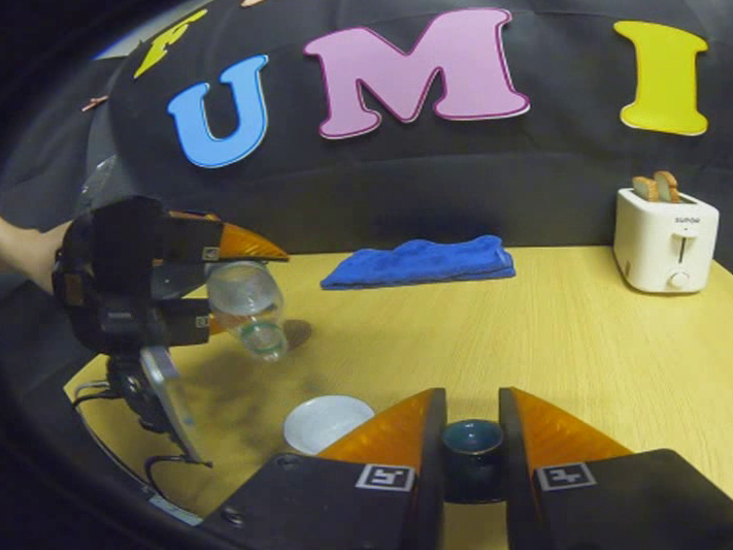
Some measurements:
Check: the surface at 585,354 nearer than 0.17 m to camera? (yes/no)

No

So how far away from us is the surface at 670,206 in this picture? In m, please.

About 0.286 m

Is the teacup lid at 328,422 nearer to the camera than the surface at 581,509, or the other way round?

The surface at 581,509

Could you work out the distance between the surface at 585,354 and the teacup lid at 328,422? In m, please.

About 0.293 m

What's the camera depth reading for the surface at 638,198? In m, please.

About 0.355 m

